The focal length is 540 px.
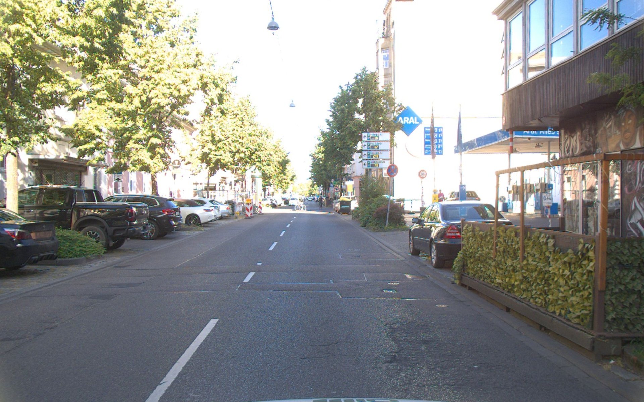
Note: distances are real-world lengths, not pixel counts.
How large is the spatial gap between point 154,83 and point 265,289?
52.8 feet

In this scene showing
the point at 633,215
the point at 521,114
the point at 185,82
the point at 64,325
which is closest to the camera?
the point at 64,325

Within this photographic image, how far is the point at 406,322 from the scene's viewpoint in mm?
6884

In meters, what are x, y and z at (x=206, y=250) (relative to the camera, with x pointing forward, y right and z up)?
(16.32, -3.63, -1.50)

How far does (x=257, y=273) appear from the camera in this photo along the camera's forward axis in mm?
11030

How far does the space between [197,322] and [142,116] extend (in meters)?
22.8

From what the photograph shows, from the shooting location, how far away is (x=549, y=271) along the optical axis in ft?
20.8

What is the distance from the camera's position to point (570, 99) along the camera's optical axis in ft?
43.8

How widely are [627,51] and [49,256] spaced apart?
40.2ft

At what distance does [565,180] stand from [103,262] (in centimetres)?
1319

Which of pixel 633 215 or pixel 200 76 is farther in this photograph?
pixel 200 76

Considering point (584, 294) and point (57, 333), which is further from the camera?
point (57, 333)

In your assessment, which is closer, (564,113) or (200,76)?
(564,113)

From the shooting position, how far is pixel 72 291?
30.8ft

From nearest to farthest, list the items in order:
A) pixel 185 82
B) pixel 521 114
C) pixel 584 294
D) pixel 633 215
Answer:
1. pixel 584 294
2. pixel 633 215
3. pixel 521 114
4. pixel 185 82

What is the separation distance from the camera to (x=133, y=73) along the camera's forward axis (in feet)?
83.6

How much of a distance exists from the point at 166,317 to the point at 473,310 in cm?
421

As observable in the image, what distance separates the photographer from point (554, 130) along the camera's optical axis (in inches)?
694

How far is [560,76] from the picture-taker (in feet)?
45.5

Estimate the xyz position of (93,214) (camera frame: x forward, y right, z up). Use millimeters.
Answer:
(15263, -6597, -442)

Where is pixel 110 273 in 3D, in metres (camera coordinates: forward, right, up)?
(11.81, -4.73, -1.57)

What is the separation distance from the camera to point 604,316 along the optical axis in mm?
5208

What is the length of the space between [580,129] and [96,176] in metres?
26.5
